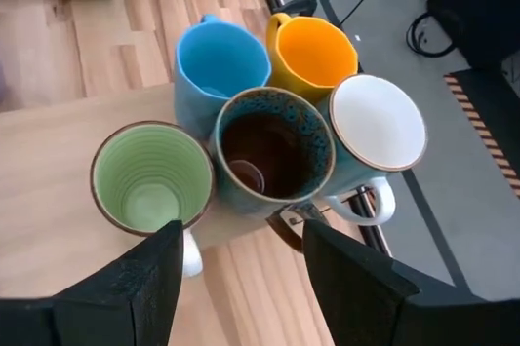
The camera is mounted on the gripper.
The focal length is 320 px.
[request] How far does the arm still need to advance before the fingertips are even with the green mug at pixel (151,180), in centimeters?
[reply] 14.4 cm
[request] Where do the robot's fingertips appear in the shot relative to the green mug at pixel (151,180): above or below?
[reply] below
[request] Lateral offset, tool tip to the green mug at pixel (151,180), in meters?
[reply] left: 0.064 m
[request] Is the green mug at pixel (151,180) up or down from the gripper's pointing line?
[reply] down
